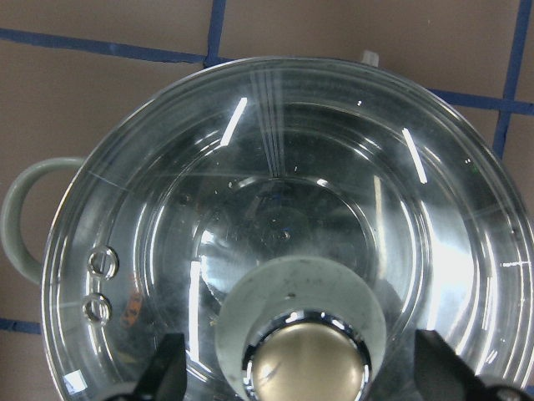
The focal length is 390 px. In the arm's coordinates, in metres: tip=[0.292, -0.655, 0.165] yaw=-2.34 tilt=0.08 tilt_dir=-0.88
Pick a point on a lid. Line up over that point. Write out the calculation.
Lid: at (219, 210)
Spot straight below the gripper: (297, 340)
Gap right in the picture ≈ -0.044 m
Gap up in the picture ≈ 0.048 m
Picture right, in the arm's axes = (cos(yaw), sin(yaw)) = (cos(-2.34), sin(-2.34)) = (-0.696, -0.718)
Picture up, in the arm's axes = (-sin(yaw), cos(yaw)) = (0.718, -0.696)
Move = gap right × picture right + gap up × picture up = -0.044 × (-0.696, -0.718) + 0.048 × (0.718, -0.696) = (0.065, -0.002) m
Target = tip + move = (0.292, -0.655) + (0.065, -0.002) = (0.357, -0.657) m
Length of the move = √(0.065² + (-0.002)²) = 0.065 m
Lined up before the move (within 0.02 m)? 0.065 ≥ 0.02, so no
